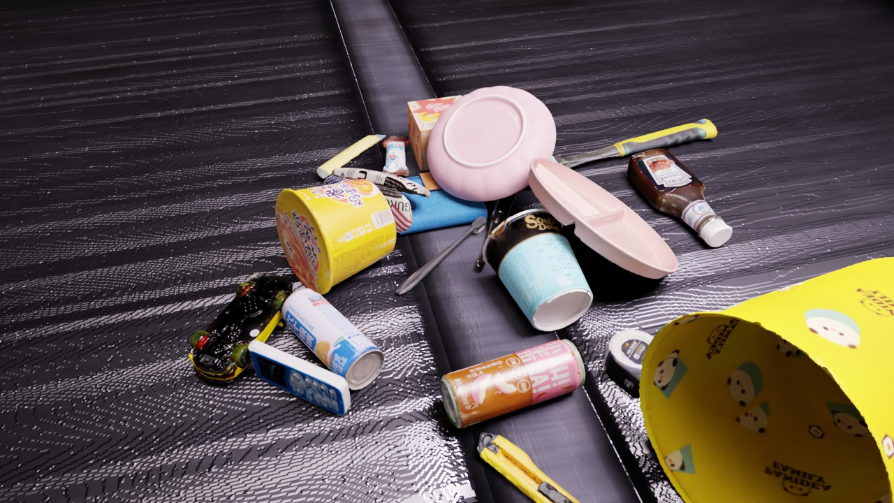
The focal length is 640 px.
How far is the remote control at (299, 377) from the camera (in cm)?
69.5
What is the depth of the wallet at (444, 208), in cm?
94.0
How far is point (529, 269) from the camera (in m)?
0.723
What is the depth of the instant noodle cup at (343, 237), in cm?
82.3
